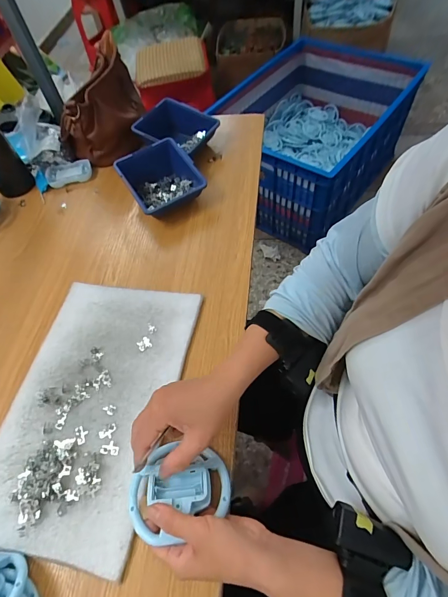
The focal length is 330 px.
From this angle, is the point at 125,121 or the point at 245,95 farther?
the point at 245,95

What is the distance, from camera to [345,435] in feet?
1.193

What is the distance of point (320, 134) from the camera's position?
1.517 meters

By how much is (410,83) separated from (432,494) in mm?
1487

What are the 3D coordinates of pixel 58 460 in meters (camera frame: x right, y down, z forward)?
(-0.194, 0.189, 0.389)

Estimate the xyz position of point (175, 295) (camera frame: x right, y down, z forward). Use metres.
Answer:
(-0.073, -0.005, 0.503)

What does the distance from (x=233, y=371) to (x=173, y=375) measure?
0.356 feet

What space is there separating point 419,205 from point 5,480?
20.12 inches

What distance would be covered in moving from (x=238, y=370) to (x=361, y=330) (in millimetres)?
137

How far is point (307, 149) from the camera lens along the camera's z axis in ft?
4.783

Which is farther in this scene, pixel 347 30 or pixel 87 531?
pixel 347 30

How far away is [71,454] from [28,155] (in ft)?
1.898

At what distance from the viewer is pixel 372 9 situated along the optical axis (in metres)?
1.500

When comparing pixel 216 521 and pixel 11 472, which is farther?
pixel 11 472

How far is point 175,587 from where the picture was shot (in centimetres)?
32.5

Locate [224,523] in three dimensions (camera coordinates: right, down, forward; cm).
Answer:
(0.0, 20.6, 30.4)

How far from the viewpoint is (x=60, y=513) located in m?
0.363

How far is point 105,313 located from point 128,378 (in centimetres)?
11.3

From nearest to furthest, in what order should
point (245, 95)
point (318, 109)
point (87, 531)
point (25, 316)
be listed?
point (87, 531) < point (25, 316) < point (245, 95) < point (318, 109)

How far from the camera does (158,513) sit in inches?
12.27

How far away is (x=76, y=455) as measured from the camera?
394mm

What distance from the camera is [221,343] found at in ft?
1.501

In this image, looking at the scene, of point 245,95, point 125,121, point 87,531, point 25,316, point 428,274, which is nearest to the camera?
point 428,274
